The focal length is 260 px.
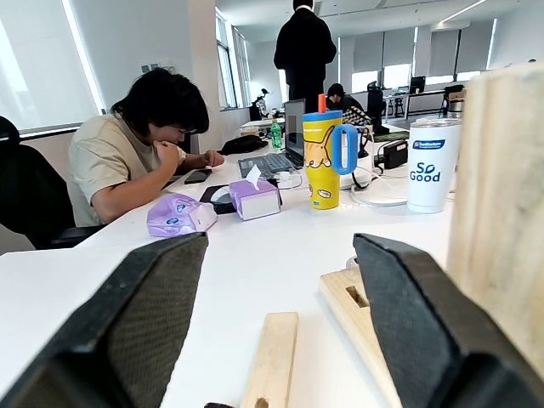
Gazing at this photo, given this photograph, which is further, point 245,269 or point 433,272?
point 245,269

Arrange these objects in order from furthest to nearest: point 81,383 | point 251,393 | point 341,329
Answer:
point 341,329
point 251,393
point 81,383

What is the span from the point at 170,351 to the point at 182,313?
0.035ft

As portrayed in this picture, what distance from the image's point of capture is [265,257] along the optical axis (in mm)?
438

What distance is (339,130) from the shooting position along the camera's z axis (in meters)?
0.516

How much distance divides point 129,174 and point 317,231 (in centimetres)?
68.6

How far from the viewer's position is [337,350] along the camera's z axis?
0.852ft

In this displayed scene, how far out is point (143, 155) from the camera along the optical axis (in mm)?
948

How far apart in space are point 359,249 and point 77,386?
0.085 metres

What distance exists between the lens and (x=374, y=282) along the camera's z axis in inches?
3.27

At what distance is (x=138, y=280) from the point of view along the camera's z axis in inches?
2.37

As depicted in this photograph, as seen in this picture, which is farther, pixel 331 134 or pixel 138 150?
pixel 138 150

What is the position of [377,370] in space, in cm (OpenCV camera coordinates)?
(8.5, 12.6, 21.8)

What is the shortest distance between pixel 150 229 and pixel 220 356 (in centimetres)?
38.4

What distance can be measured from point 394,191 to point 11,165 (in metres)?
1.306

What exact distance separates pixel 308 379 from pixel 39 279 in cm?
50.0

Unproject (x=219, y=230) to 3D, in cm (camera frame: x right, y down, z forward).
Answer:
(-12.5, 2.0, 55.7)

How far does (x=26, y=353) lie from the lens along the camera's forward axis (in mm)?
299

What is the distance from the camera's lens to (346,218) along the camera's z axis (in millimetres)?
543

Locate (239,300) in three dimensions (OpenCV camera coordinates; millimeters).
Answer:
(-51, 106, 346)

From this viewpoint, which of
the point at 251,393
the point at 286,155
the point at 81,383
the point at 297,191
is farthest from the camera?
the point at 286,155

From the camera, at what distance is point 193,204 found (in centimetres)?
54.6

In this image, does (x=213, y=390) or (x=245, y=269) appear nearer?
(x=213, y=390)
